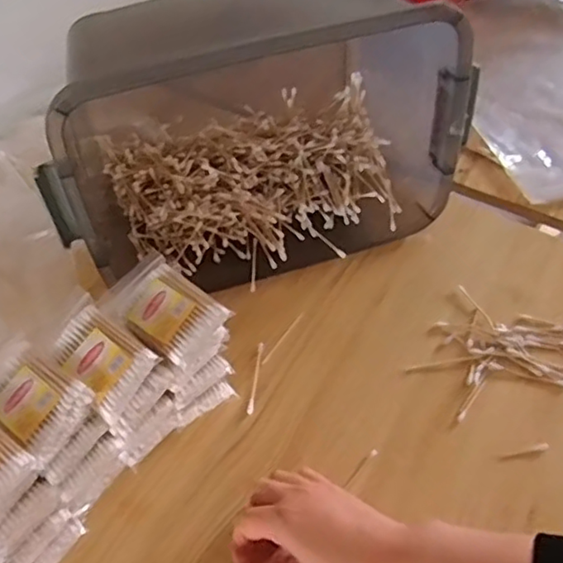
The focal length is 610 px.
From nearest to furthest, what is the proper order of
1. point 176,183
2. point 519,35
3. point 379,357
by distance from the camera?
1. point 379,357
2. point 176,183
3. point 519,35

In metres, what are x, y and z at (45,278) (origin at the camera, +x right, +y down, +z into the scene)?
(-0.237, -0.003, 0.600)

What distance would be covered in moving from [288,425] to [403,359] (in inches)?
5.02

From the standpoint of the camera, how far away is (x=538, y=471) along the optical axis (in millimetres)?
511

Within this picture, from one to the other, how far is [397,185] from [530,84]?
1.040 feet

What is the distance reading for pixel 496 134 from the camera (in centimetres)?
77.9

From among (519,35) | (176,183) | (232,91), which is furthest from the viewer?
(519,35)

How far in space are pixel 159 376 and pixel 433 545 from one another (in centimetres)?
22.2

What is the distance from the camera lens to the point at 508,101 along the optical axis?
2.662ft

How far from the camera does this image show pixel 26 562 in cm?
46.1

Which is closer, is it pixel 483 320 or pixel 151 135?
pixel 483 320

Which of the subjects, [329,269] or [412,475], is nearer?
[412,475]

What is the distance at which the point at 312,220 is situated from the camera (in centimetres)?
66.4

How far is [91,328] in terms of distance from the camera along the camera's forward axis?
1.507ft

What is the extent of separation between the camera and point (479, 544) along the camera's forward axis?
386 millimetres

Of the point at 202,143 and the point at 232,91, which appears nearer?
the point at 202,143

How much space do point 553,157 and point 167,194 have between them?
0.480m

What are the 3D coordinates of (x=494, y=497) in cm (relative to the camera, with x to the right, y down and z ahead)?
(17.0, 17.2, 49.9)

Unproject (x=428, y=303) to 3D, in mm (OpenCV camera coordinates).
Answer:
(148, 22, 618)

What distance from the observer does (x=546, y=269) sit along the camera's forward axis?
0.626 m

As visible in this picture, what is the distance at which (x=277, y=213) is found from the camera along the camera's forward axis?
663 millimetres

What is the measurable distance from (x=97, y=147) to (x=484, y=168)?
1.518 feet

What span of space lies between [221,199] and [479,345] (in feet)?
0.978
